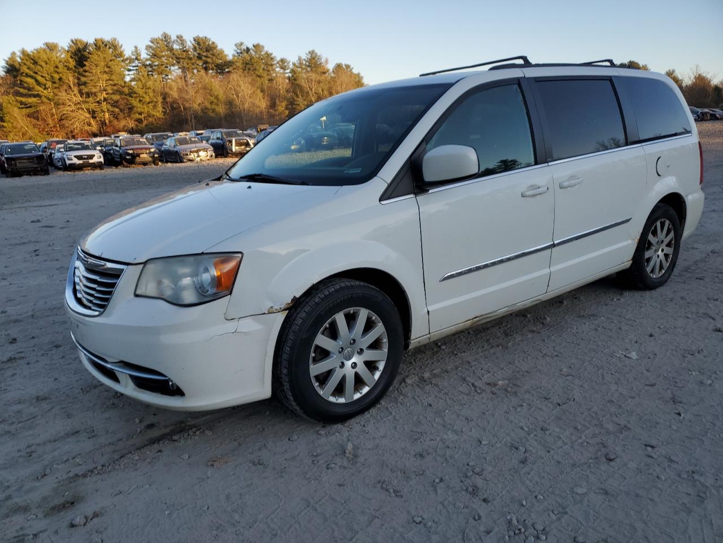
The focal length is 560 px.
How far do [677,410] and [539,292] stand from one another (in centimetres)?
116

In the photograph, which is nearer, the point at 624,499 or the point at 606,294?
the point at 624,499

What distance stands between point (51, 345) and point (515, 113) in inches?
150

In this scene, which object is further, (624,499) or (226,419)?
(226,419)

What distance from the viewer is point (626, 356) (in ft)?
12.1

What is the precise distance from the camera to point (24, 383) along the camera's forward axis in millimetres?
3652

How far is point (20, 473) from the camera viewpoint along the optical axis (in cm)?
273

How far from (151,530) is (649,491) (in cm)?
211

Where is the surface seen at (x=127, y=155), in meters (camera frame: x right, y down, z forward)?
(-12.91, -6.38, 30.70)

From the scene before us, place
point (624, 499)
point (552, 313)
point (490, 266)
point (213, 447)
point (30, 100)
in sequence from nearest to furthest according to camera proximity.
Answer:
point (624, 499) < point (213, 447) < point (490, 266) < point (552, 313) < point (30, 100)

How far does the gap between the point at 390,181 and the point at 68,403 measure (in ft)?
7.76

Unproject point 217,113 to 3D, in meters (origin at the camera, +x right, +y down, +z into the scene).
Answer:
(-20.41, -22.41, 78.88)

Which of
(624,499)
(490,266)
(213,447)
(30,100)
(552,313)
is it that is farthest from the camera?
(30,100)

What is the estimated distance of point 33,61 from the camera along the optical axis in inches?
2648

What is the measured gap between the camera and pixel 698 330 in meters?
4.04

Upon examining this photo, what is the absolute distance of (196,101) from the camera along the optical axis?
77.2m

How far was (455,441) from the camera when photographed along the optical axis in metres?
2.82

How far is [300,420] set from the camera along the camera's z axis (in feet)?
10.3

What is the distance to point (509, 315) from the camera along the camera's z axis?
4.57m

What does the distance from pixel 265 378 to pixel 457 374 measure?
1360 mm

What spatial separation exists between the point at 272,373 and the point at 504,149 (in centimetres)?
204

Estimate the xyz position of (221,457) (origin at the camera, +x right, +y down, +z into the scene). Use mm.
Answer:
(-709, 943, 2816)

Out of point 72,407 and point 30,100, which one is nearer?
point 72,407
